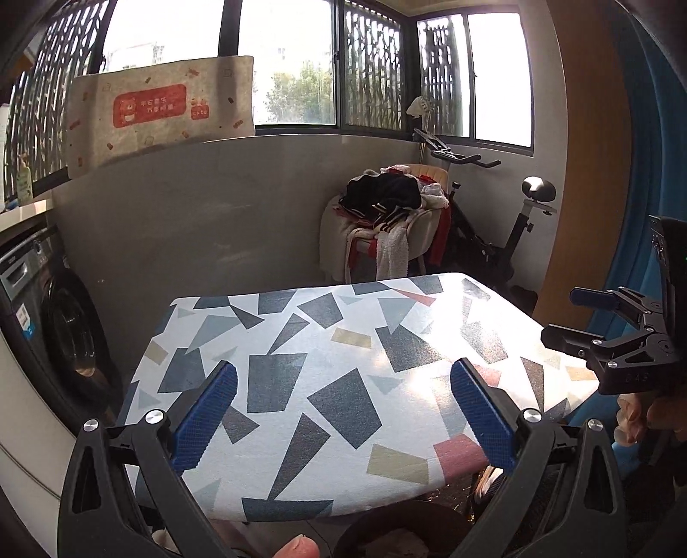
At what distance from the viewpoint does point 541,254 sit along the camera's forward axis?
46.71 inches

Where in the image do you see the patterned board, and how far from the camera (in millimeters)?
[326,369], 472 millimeters

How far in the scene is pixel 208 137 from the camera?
100.3 cm

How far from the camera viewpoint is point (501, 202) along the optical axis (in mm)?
1397

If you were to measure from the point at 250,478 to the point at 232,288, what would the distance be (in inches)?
44.38

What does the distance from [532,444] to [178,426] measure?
108 millimetres

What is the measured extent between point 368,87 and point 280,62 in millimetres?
709

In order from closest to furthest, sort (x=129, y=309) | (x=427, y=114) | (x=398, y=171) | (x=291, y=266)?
1. (x=129, y=309)
2. (x=398, y=171)
3. (x=291, y=266)
4. (x=427, y=114)

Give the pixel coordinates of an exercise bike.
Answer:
[513,242]

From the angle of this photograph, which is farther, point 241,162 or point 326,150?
point 326,150

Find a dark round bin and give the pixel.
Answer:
(399, 537)

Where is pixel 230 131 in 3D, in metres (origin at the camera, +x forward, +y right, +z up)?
(1.066, -0.549, 0.761)

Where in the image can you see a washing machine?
(56, 326)

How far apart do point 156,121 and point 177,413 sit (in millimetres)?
1342

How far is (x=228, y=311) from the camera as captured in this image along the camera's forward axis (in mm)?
646

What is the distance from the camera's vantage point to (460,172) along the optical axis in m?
1.57

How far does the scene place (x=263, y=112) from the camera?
119.5 centimetres

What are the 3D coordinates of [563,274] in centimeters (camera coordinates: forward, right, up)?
(81.1, 92.4, 4.6)

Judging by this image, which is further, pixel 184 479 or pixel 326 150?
pixel 326 150

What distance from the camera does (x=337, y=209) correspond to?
137.0 cm

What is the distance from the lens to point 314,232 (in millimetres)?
1476
